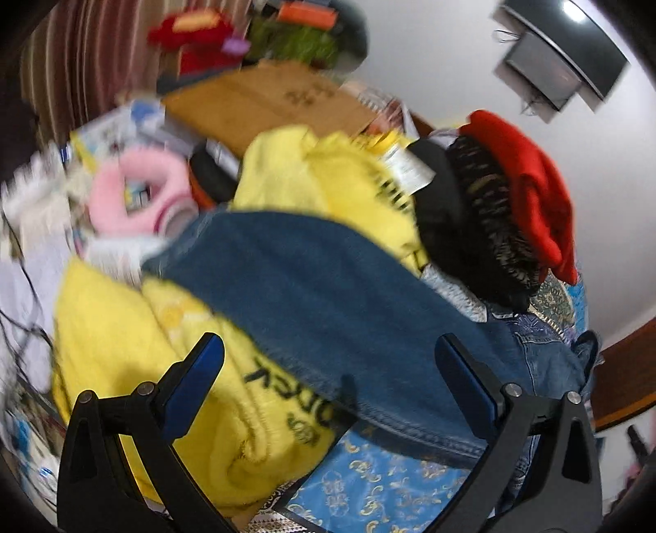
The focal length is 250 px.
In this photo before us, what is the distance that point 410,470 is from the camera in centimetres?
15.1

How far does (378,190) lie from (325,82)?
0.56m

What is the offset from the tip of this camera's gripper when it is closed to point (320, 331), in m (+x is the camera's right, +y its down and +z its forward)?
(-0.005, 0.011, 0.041)

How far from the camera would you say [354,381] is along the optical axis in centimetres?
15.6

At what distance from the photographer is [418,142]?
0.37 metres

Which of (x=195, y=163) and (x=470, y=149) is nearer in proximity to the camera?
(x=470, y=149)

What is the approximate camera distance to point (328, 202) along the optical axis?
0.761ft

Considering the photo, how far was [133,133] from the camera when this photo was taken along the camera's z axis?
350 mm

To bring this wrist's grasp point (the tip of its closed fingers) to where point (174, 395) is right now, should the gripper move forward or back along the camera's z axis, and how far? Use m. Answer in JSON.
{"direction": "back", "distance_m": 0.066}

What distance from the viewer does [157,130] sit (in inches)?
13.91

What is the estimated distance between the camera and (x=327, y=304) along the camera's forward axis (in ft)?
0.60

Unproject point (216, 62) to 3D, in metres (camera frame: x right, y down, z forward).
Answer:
(-0.348, -0.630, 0.533)

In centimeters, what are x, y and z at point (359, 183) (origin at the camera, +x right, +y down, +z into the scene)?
(3.3, -8.7, 25.8)

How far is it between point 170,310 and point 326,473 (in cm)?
17.1

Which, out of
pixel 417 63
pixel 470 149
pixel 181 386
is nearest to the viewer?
pixel 181 386

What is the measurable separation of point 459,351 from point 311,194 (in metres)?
0.19

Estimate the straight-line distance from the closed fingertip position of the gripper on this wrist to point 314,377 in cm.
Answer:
4.5

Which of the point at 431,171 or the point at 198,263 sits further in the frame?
the point at 431,171

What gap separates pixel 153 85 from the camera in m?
0.52

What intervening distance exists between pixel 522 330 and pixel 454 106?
4.329ft

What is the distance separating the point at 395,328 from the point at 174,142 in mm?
453

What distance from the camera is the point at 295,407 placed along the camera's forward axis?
0.469 feet

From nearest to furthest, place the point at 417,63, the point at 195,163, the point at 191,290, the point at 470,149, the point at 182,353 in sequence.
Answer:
1. the point at 182,353
2. the point at 191,290
3. the point at 470,149
4. the point at 195,163
5. the point at 417,63

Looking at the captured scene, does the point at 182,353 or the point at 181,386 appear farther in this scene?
the point at 182,353

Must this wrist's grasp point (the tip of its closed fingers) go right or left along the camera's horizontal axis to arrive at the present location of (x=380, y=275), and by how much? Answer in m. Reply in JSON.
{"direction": "right", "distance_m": 0.043}

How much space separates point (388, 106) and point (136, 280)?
0.91m

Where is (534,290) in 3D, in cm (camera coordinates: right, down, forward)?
(31.7, 4.0, 29.0)
